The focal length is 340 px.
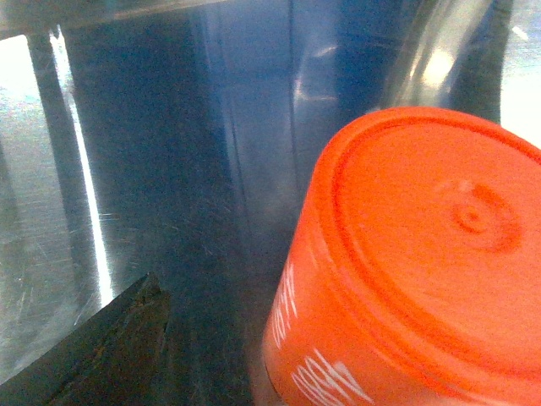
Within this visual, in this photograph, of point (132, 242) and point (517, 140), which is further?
point (132, 242)

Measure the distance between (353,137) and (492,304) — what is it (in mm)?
37

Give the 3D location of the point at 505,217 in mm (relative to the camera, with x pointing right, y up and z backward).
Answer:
(39, -1, -59)

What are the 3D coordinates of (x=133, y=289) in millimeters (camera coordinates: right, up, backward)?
(-36, -20, -87)

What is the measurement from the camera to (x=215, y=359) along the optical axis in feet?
0.353

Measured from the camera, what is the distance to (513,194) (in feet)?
0.200

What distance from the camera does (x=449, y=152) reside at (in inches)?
2.53

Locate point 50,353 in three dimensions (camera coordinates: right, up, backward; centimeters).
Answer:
(-4.5, -2.8, -6.7)

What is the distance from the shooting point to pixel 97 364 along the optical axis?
0.066 metres

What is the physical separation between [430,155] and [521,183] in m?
0.017

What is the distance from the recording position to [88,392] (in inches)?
2.46

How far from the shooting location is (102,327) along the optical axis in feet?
0.239

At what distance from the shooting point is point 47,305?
0.403 ft

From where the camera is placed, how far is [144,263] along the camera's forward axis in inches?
5.40

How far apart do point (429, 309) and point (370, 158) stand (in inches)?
1.09

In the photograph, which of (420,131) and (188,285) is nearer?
(420,131)

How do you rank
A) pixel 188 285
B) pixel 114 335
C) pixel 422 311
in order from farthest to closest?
pixel 188 285
pixel 114 335
pixel 422 311

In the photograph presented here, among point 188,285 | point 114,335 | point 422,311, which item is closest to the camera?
point 422,311

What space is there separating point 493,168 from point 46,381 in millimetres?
89

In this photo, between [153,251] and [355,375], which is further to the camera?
[153,251]

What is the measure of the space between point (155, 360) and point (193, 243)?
0.062 m

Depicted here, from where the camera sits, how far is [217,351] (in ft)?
0.359

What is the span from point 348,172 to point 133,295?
0.196 ft
